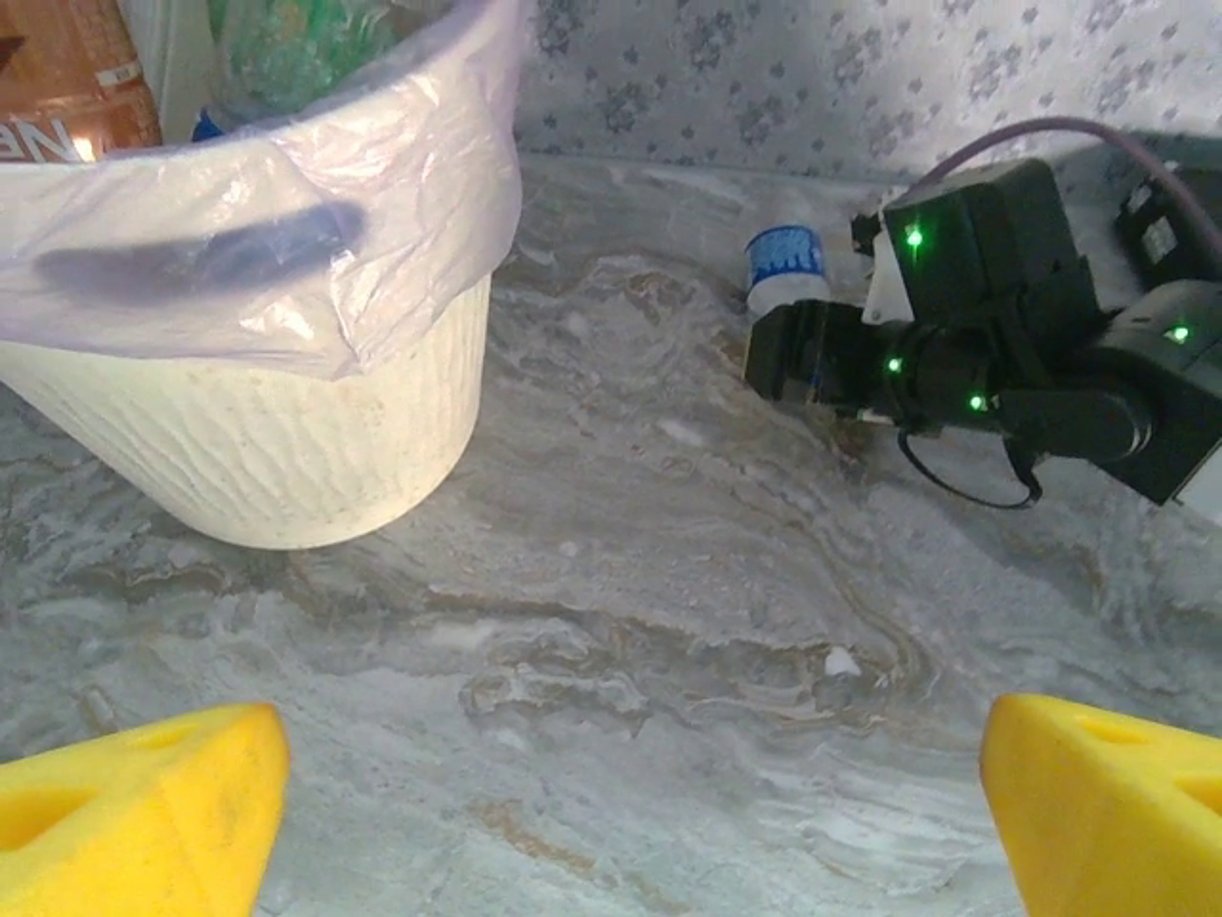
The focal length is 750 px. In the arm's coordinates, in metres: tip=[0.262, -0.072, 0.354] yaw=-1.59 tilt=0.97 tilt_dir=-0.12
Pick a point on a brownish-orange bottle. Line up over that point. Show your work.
Brownish-orange bottle: at (79, 104)
Where the gripper would land: (532, 848)
Gap right in the picture ≈ -0.150 m
Gap up in the picture ≈ 0.177 m
Picture right, in the arm's axes = (cos(yaw), sin(yaw)) = (cos(-1.59), sin(-1.59)) = (-0.019, -1.000)
Picture up, in the arm's axes = (-sin(yaw), cos(yaw)) = (1.000, -0.019)
Move = gap right · picture right + gap up · picture up = -0.150 · (-0.019, -1.000) + 0.177 · (1.000, -0.019) = (0.180, 0.147) m
Target = tip + move = (0.262, -0.072) + (0.180, 0.147) = (0.442, 0.075) m
Length of the move = √(0.180² + 0.147²) = 0.232 m
Already lined up (within 0.02 m)? 0.232 ≥ 0.02, so no
